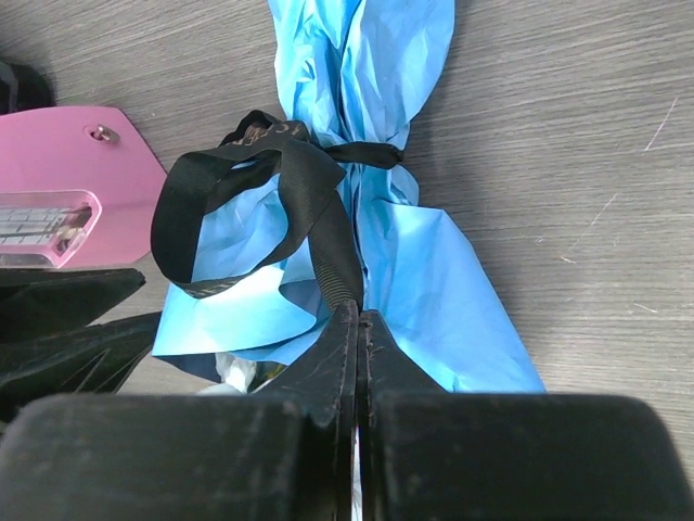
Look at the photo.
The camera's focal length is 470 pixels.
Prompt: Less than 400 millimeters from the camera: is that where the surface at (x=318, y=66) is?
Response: yes

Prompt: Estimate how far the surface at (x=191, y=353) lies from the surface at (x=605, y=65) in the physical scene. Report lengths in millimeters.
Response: 255 millimeters or so.

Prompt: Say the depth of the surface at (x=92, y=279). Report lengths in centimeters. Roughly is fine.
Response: About 27 centimeters from the camera.

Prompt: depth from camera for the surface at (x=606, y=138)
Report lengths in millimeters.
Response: Depth: 239 millimeters.

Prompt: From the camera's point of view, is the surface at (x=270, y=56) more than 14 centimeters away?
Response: yes

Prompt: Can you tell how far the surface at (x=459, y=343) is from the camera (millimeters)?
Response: 197 millimeters from the camera.

